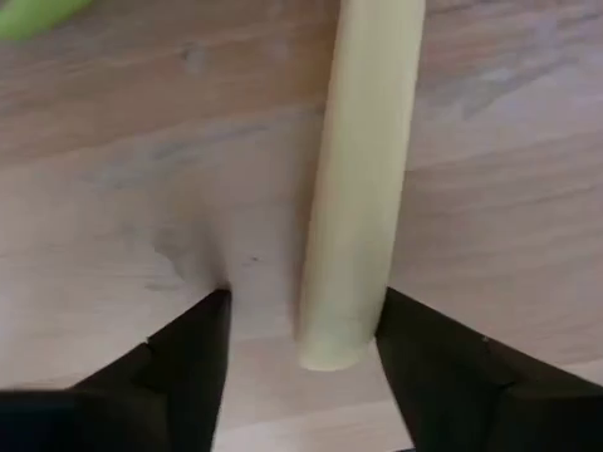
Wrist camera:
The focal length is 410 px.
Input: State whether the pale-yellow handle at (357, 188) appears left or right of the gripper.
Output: Right
